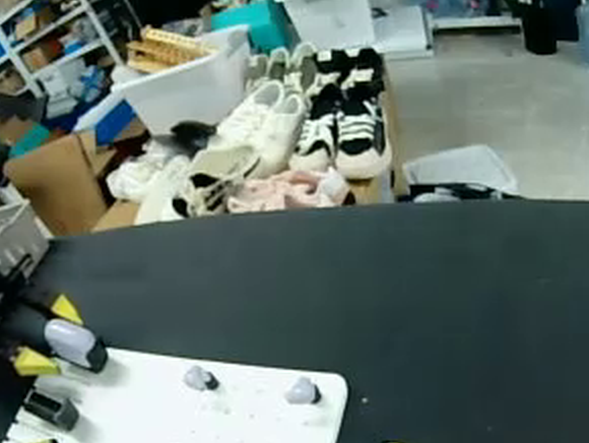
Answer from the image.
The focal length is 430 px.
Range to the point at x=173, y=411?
28.7 centimeters from the camera.
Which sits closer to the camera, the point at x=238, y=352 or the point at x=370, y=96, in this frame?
The point at x=238, y=352 is closest.
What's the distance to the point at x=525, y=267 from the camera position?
Close to 31.2 centimeters.
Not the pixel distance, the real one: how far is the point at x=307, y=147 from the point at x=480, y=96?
I get 157.9 centimeters.
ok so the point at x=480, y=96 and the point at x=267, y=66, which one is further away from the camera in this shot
Farther: the point at x=480, y=96
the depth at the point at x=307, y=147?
Somewhere near 90.8 centimeters.
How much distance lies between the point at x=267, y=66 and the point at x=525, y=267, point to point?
108.3 centimeters or so.
